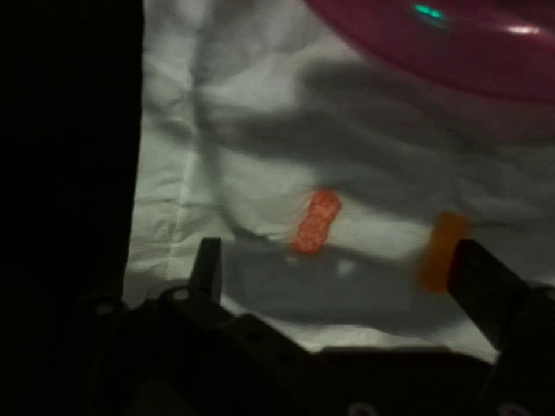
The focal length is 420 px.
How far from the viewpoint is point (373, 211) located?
0.16 metres

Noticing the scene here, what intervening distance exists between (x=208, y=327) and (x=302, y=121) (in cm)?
7.5

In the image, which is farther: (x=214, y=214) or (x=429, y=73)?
(x=214, y=214)

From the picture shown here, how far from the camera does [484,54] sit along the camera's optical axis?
118 mm

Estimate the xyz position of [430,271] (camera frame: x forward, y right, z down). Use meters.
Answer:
(0.176, 0.062, 0.026)

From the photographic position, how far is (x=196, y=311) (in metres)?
0.11

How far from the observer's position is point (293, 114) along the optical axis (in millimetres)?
138

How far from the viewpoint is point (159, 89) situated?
138mm

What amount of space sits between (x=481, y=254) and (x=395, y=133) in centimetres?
5.0

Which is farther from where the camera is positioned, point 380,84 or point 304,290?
point 304,290

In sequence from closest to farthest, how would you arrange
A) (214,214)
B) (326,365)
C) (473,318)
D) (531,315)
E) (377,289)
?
(326,365) < (531,315) < (473,318) < (214,214) < (377,289)

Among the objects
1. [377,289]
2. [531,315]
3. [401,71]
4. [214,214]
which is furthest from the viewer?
[377,289]

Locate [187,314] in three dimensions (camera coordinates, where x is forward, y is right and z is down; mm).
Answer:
(105, -23, 27)

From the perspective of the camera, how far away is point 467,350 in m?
0.20

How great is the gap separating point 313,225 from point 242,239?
0.103 ft

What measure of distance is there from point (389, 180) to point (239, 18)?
0.242ft

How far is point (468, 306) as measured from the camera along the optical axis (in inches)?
5.91

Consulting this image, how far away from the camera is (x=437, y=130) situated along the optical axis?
137 millimetres

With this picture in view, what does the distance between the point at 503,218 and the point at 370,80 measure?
2.88 inches

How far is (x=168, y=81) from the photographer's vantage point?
0.14 meters

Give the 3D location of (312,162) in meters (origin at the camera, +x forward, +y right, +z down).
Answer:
(0.150, 0.012, -0.016)

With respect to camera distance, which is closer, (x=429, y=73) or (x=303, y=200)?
(x=429, y=73)

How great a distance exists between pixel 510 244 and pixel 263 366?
125mm
